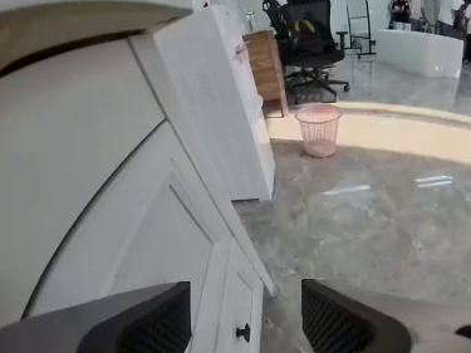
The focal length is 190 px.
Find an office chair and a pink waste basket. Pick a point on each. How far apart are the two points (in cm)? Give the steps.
Office chair: at (309, 28), depth ≈ 151.9 cm
Pink waste basket: at (319, 128), depth ≈ 98.0 cm
Difference across the image ≈ 133.7 cm
Depth difference = 151.9 − 98.0 = 53.9 cm
Distance = √(difference across the image² + depth difference²) = √(133.7² + 53.9²) = 144.2 cm
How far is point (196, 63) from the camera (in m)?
0.55
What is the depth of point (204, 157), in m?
0.27
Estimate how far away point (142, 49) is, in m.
0.15
